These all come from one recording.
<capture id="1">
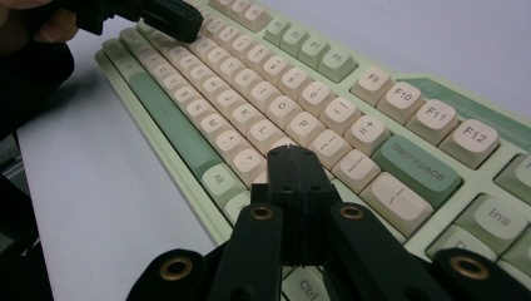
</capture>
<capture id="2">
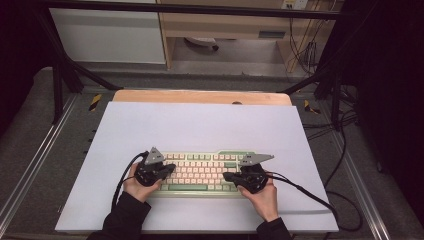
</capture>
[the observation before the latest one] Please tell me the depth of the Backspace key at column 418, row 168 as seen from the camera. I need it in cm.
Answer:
12.4
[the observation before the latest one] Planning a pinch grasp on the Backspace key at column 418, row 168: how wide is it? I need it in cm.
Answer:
1.8
